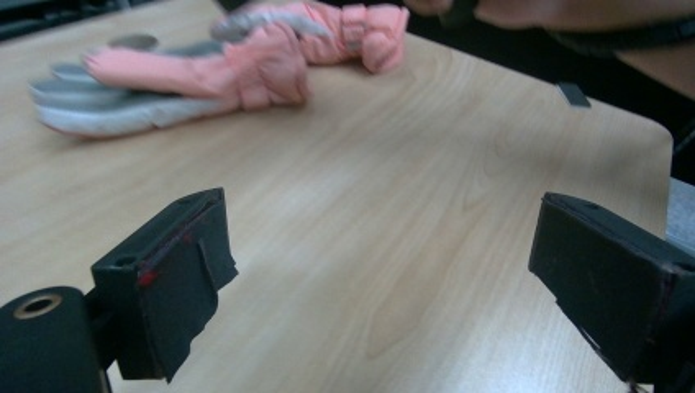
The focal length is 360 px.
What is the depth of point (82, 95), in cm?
26.1
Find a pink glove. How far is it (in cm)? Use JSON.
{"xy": [251, 77], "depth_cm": 29.3}
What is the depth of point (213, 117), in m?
0.307
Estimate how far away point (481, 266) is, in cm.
22.4
